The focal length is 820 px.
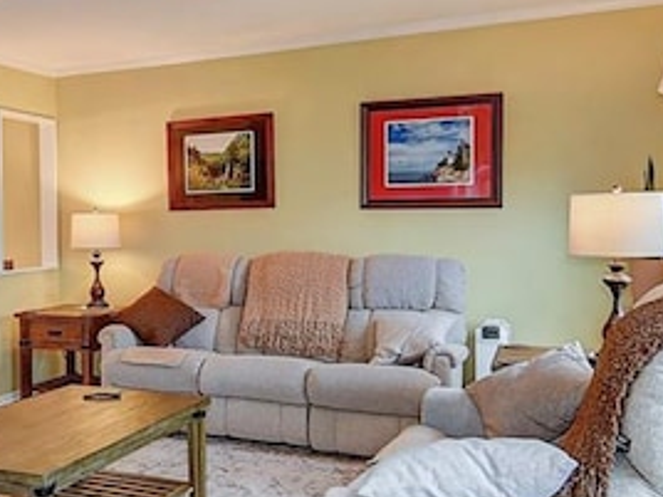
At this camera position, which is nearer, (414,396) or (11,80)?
(414,396)

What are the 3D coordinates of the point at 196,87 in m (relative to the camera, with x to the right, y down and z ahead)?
(-0.97, -1.15, 5.73)

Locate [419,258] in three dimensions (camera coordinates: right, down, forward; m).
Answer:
(0.49, 0.06, 5.11)

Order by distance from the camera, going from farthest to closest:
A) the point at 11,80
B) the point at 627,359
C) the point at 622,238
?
the point at 11,80, the point at 622,238, the point at 627,359

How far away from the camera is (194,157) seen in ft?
18.9

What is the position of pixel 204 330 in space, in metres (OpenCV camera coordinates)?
(-0.83, 0.53, 5.24)

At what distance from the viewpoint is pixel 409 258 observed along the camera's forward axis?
5119 millimetres

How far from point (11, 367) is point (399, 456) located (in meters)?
4.21

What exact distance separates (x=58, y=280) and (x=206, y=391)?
2.07m

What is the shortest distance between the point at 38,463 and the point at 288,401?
216cm

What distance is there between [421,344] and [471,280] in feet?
2.39

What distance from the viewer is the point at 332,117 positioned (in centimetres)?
546

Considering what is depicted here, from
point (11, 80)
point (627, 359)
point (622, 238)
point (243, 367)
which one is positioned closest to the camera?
point (627, 359)

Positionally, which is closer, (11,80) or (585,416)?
(585,416)

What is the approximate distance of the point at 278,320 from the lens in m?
5.03

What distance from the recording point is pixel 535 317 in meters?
5.19

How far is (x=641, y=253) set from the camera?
3872 mm

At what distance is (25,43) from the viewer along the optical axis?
16.5 ft

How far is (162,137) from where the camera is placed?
5827mm

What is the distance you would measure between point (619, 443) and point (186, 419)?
1.96 m

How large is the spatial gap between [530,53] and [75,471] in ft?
12.2

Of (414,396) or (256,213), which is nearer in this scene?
(414,396)

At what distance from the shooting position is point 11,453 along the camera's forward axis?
2620 millimetres
